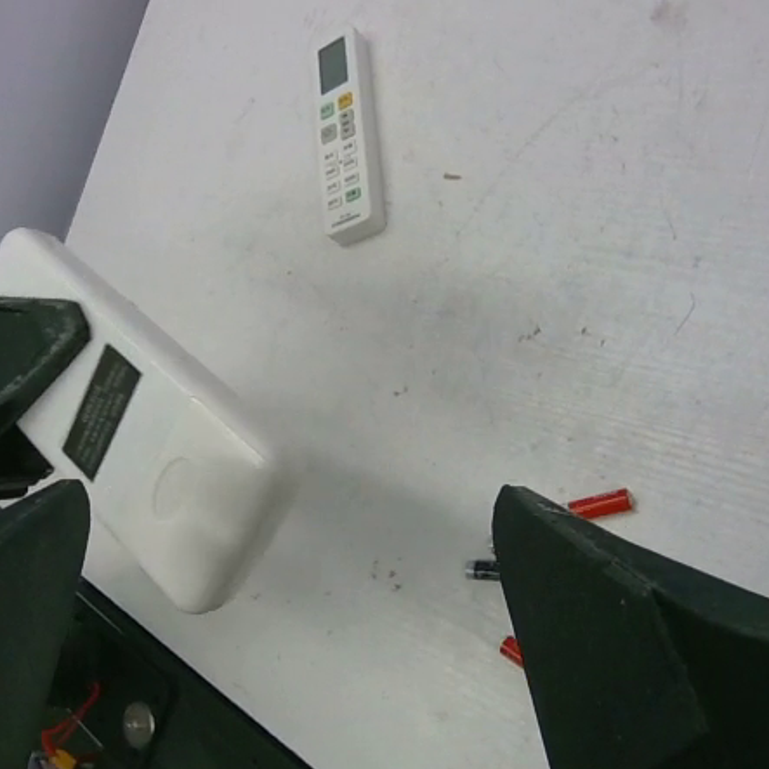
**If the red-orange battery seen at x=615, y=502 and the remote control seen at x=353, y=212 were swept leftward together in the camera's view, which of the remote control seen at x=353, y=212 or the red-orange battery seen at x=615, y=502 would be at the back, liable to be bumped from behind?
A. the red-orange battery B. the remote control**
A

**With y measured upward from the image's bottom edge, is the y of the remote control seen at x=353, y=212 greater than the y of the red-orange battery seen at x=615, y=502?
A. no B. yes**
B

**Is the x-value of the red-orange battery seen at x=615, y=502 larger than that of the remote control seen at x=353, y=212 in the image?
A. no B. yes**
B

